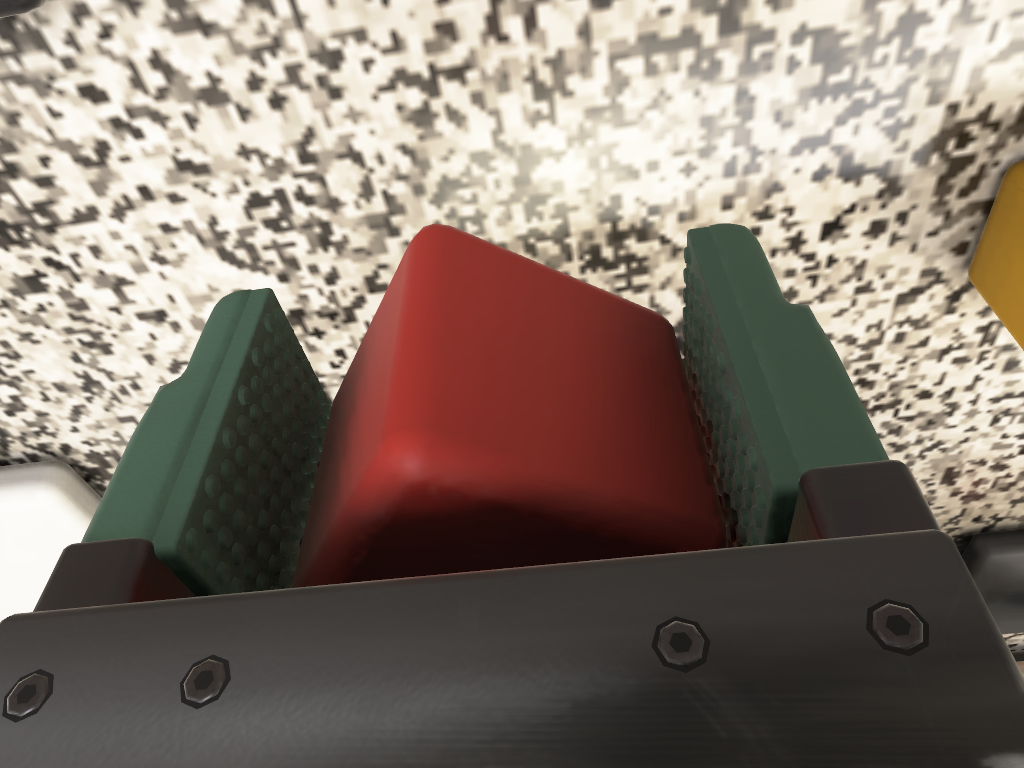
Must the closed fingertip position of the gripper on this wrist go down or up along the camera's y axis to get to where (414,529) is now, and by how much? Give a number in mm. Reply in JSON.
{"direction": "down", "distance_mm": 26}

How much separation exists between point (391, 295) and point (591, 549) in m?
0.049

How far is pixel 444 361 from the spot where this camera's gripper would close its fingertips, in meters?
0.043

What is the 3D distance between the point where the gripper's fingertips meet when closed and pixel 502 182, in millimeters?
95

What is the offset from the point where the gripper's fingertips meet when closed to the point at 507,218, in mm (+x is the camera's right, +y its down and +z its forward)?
(2, -43, 88)

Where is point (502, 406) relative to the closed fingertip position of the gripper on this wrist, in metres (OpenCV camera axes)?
(0.002, 0.011, -0.043)

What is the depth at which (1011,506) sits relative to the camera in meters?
0.337

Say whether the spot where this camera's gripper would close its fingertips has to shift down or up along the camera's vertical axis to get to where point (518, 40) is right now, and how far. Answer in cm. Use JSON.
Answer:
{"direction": "up", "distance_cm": 8.0}

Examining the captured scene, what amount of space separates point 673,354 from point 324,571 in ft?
0.208

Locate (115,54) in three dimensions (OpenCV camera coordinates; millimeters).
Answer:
(-103, -85, 182)

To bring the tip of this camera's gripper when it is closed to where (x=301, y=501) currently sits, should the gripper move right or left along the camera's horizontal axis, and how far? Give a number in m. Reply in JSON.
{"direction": "left", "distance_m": 0.033}

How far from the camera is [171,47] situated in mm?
181

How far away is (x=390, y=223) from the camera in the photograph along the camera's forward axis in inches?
8.64

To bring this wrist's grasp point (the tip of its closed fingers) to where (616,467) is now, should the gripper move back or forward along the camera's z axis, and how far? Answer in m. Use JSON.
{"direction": "back", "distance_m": 0.040}

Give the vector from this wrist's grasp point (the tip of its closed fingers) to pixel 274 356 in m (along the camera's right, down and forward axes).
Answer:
(-0.037, 0.004, -0.012)

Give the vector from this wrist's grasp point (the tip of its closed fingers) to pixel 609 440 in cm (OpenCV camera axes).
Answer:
(1.7, 1.6, -3.7)

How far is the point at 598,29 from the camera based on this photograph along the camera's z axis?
18.0 centimetres

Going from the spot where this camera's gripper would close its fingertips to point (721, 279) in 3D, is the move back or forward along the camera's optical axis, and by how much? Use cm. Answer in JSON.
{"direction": "back", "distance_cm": 2.8}

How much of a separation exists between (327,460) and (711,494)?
0.061 metres

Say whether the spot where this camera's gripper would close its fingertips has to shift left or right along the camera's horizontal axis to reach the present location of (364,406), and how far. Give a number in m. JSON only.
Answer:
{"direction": "left", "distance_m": 0.017}
